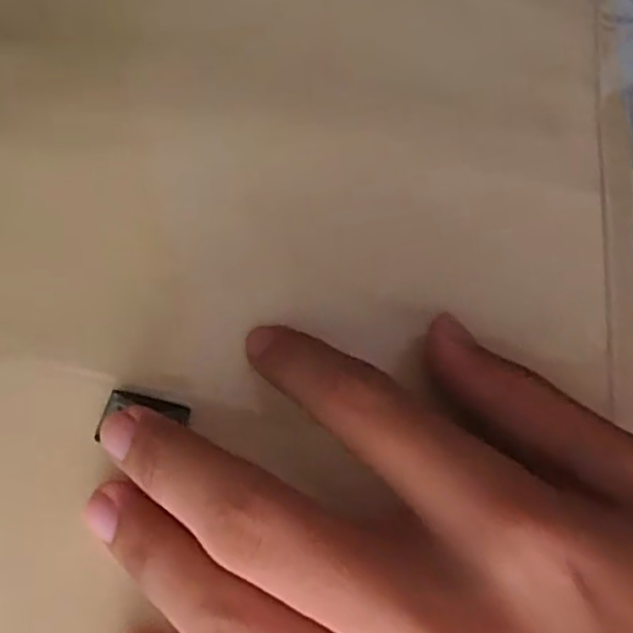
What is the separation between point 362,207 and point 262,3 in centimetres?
9.8

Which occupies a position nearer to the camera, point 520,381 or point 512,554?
point 512,554

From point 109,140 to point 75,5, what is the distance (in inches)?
2.78

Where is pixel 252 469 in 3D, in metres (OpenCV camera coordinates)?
(-0.015, 0.031, 0.145)

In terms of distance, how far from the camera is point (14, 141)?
0.661 feet

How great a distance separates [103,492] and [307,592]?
0.059 m

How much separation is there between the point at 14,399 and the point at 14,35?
5.55 inches

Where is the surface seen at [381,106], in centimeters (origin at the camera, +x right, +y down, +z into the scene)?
(2.2, -7.8, 23.3)

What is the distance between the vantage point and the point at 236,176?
0.210 metres

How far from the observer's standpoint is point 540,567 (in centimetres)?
13.0

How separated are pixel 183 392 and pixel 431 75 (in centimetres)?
15.1

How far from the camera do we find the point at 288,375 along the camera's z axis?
16.7 centimetres

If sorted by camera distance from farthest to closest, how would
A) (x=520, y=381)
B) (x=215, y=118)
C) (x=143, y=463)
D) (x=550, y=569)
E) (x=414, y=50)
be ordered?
(x=414, y=50)
(x=215, y=118)
(x=520, y=381)
(x=143, y=463)
(x=550, y=569)

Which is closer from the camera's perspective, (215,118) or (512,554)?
(512,554)

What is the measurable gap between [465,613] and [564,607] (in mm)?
17

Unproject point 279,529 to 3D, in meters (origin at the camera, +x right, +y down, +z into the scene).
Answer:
(-0.008, 0.039, 0.133)

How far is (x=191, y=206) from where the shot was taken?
20.3 cm

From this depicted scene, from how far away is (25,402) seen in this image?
173 mm

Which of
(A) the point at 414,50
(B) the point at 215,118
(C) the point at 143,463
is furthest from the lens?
(A) the point at 414,50

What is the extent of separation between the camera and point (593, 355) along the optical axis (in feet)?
0.673

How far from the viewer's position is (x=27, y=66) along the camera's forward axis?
21.7 cm

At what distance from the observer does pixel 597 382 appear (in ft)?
0.667
